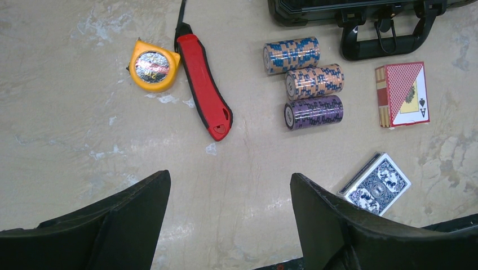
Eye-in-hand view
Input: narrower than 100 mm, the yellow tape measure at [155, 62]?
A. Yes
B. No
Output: A
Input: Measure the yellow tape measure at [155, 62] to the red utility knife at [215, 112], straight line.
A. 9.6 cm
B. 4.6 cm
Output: A
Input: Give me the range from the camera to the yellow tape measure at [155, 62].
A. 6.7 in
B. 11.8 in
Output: B
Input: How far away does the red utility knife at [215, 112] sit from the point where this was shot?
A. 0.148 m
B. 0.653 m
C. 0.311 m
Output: C
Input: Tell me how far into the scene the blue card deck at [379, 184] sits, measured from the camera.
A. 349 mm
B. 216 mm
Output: A
